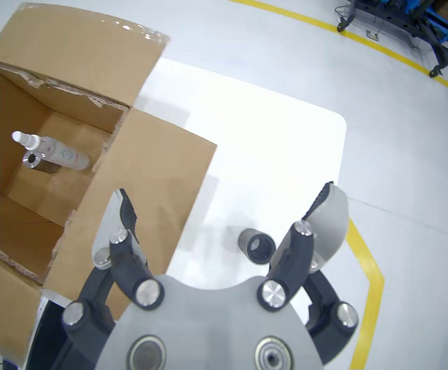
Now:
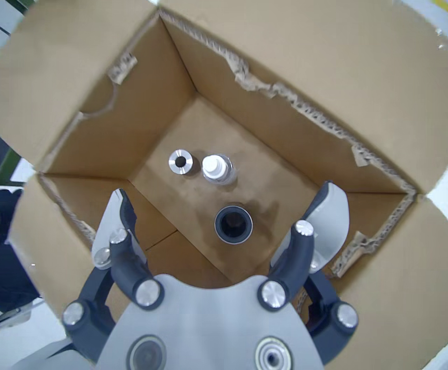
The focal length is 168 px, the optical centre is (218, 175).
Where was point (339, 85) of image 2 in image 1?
[72, 68]
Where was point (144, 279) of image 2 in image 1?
on the gripper
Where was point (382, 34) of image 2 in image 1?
[95, 35]
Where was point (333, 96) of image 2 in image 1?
[69, 74]
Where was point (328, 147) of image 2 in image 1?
[94, 106]
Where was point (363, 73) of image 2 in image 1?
[85, 58]
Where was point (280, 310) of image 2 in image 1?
on the gripper
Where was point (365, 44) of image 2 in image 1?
[86, 43]
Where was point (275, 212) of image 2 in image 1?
hidden
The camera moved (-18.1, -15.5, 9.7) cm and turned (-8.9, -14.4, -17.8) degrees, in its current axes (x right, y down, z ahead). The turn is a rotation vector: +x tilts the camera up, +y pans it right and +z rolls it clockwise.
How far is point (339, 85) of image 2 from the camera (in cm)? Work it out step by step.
Same point in image 1: (72, 68)
Lens distortion: too large to triangulate
Depth by eye ≈ 12.5 cm
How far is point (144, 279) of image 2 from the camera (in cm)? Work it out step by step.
Same point in image 1: it moves with the camera, so can't triangulate
Depth by eye ≈ 6.0 cm
